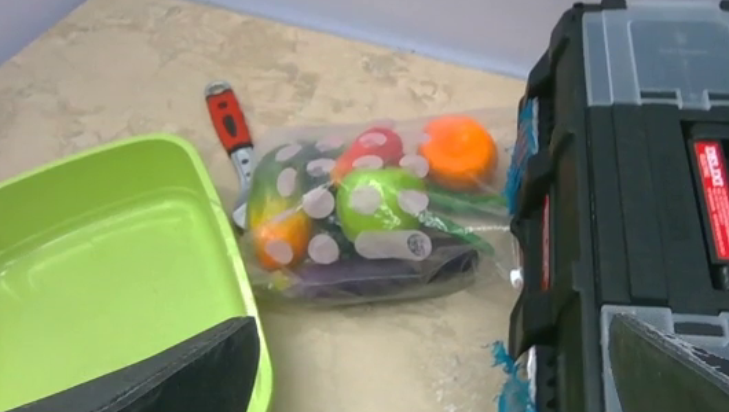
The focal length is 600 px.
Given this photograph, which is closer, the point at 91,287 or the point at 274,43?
the point at 91,287

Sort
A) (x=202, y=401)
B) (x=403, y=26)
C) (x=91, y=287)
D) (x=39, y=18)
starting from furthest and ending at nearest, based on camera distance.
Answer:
(x=39, y=18) → (x=403, y=26) → (x=91, y=287) → (x=202, y=401)

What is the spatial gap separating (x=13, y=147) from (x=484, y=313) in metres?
0.599

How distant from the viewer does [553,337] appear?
1.143ft

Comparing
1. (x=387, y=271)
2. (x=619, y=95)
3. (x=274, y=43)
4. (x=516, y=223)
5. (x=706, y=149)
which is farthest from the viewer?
(x=274, y=43)

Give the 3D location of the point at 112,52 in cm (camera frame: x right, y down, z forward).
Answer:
(-34.4, -21.2, 85.7)

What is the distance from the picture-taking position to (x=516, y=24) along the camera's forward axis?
0.670 m

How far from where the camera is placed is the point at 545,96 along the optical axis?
0.480m

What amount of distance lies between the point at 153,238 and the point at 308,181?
21.4cm

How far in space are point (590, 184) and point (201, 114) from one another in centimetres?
52.8

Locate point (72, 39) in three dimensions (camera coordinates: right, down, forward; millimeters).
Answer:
(-411, -238, 889)

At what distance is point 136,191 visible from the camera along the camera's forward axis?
66.0 cm

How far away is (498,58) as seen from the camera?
2.358ft

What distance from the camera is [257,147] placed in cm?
70.0

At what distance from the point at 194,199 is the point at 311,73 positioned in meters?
0.229

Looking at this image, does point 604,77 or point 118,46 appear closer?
point 604,77

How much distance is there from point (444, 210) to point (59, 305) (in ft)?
1.267

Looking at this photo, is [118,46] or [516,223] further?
[118,46]

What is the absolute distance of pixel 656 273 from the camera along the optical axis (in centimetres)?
30.6

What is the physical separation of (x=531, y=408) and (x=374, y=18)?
57.9 cm

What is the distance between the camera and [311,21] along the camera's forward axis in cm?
82.6

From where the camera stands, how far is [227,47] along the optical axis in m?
0.827

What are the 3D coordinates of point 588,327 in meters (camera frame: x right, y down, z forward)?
(0.115, 0.063, 0.299)
